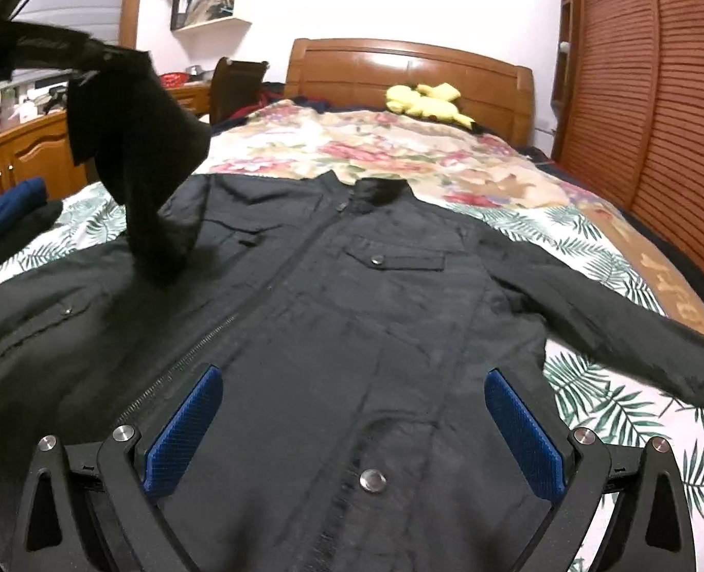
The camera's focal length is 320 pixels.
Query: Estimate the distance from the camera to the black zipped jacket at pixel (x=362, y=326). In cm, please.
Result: The black zipped jacket at pixel (x=362, y=326) is at a depth of 25.8 cm.
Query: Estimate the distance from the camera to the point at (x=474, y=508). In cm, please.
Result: The point at (x=474, y=508) is at a depth of 13.0 cm.
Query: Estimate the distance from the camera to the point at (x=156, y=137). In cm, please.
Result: The point at (x=156, y=137) is at a depth of 19.0 cm.
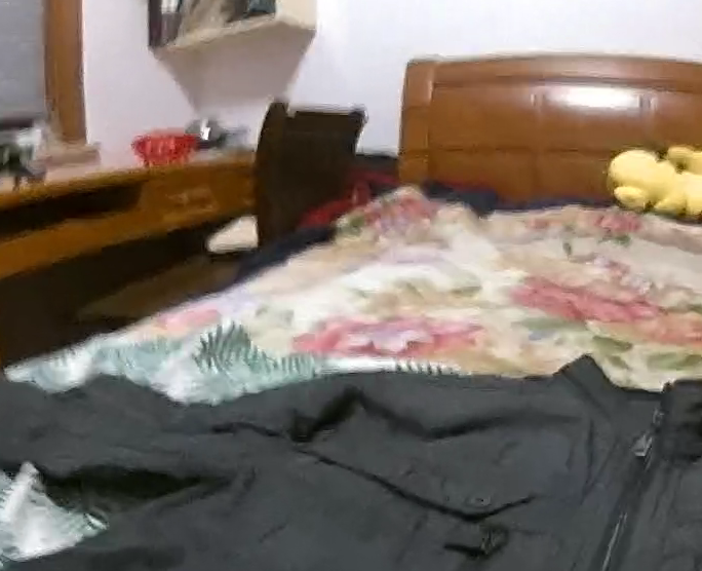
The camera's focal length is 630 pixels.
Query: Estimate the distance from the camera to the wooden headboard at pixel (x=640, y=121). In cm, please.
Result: The wooden headboard at pixel (x=640, y=121) is at a depth of 161.6 cm.
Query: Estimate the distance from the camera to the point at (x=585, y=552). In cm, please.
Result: The point at (x=585, y=552) is at a depth of 28.5 cm.
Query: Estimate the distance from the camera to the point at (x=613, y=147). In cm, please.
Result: The point at (x=613, y=147) is at a depth of 164.4 cm.
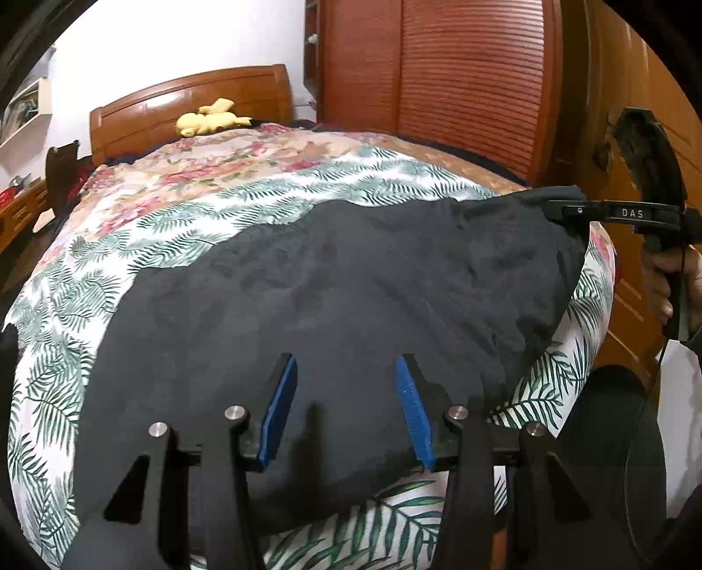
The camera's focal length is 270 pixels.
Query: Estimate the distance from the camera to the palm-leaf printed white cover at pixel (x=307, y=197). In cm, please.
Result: The palm-leaf printed white cover at pixel (x=307, y=197) is at a depth of 52.6 cm.
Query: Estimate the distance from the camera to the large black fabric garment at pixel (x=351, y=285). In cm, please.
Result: The large black fabric garment at pixel (x=351, y=285) is at a depth of 21.9 cm.
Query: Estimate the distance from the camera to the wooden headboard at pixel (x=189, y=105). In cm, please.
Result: The wooden headboard at pixel (x=189, y=105) is at a depth of 119.7 cm.
